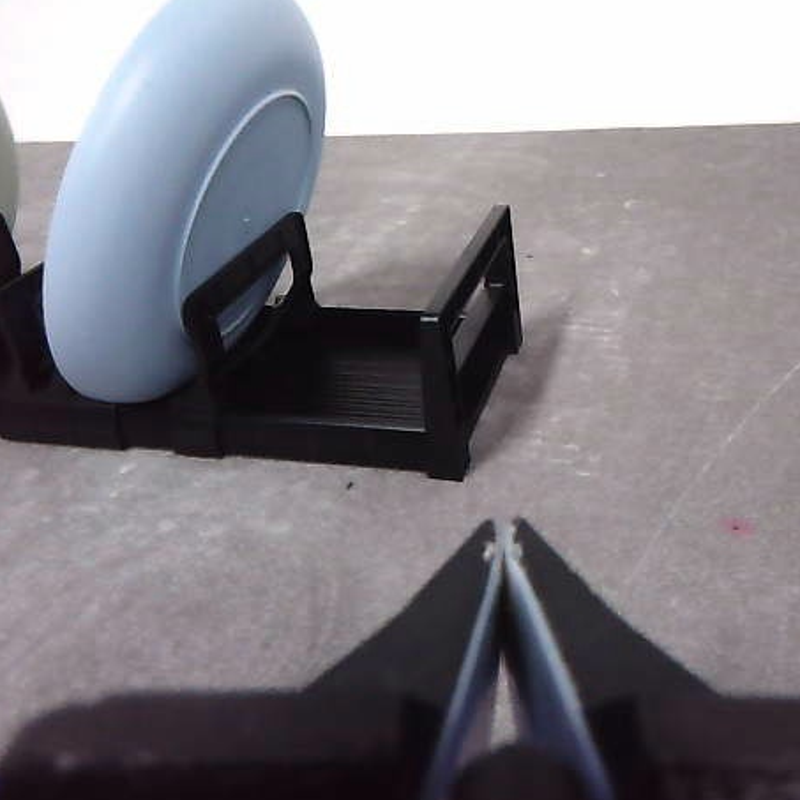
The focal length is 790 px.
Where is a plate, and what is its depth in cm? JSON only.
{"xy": [198, 149], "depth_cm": 29.0}
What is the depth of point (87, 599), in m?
0.299
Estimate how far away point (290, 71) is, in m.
0.336
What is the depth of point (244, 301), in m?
0.384
